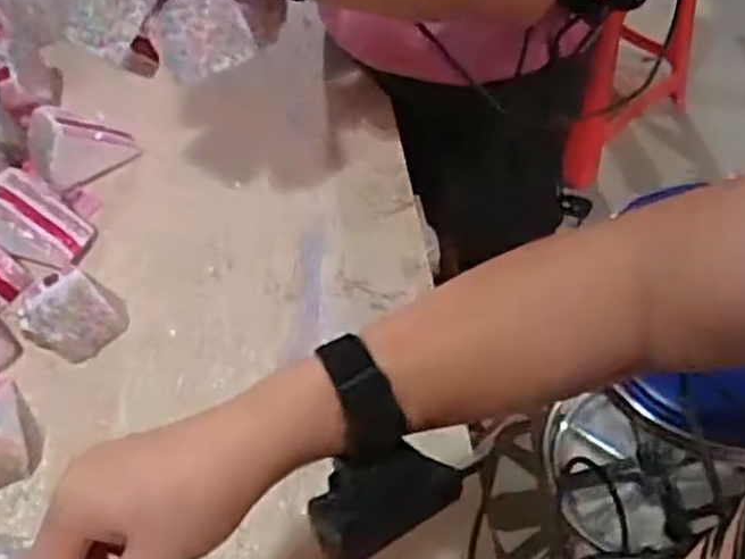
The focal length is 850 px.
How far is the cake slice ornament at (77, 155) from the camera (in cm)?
79.9
